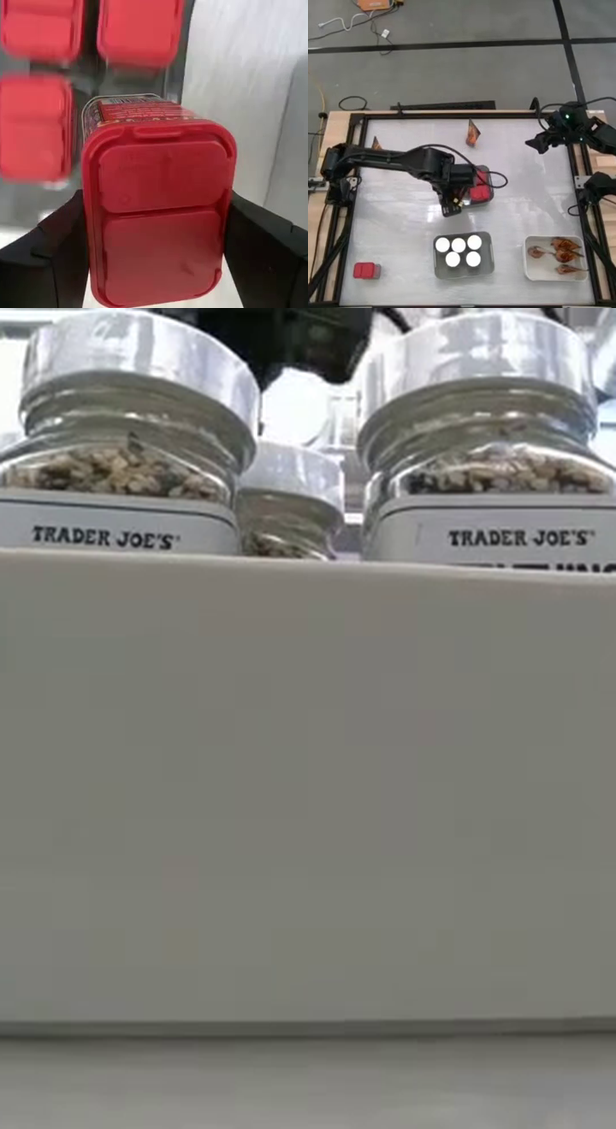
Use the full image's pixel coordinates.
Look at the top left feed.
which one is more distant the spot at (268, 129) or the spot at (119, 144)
The spot at (268, 129).

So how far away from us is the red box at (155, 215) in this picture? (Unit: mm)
Approx. 90 mm.

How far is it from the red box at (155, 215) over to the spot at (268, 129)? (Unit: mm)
Approx. 205 mm.

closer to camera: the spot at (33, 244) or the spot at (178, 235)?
The spot at (33, 244).

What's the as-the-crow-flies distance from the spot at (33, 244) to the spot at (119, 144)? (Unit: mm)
Approx. 36 mm.

